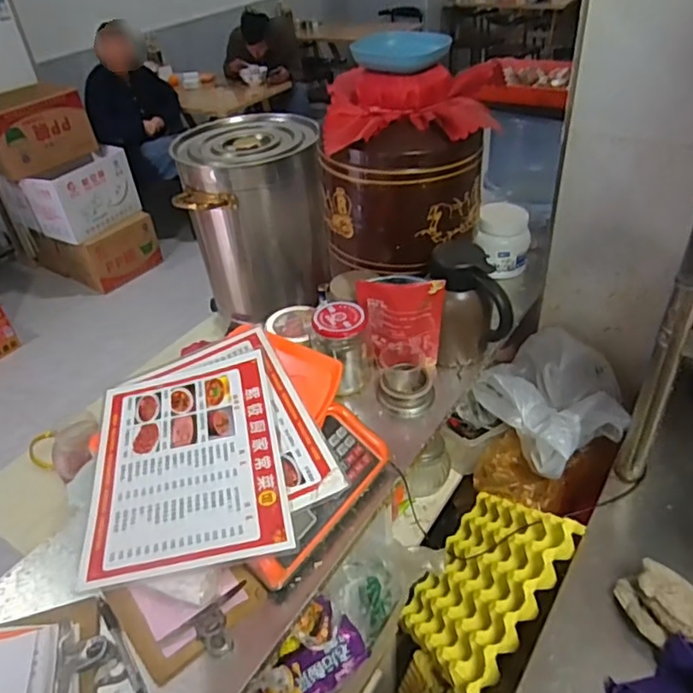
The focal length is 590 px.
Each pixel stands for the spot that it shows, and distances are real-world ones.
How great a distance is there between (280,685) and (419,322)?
53.7 centimetres

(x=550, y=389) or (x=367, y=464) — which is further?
(x=550, y=389)

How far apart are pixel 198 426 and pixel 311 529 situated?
0.611ft

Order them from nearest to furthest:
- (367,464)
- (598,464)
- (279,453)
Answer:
(279,453)
(367,464)
(598,464)

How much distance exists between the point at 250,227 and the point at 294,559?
0.954m

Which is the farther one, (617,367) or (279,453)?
(617,367)

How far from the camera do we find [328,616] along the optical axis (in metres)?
0.781

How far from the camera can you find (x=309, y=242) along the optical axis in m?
1.496

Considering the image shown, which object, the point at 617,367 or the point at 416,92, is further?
the point at 617,367

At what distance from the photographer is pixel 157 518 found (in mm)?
625

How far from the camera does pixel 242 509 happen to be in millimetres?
625

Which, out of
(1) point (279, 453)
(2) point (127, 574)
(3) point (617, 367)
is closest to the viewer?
(2) point (127, 574)

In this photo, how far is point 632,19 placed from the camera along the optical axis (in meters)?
0.829

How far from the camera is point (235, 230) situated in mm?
1457

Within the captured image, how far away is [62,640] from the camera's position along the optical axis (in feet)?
2.105

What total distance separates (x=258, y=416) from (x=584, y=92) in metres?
0.704

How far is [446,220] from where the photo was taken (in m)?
0.953

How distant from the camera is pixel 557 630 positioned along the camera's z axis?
750mm

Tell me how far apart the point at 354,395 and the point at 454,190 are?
36.8 cm

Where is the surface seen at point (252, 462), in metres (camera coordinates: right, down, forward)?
(-0.107, 0.133, 0.675)

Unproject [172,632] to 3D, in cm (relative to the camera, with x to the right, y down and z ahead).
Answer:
(-19.0, 31.2, 64.4)

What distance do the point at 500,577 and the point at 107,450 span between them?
587mm

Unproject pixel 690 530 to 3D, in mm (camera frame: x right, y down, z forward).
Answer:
(480, 257, 826)
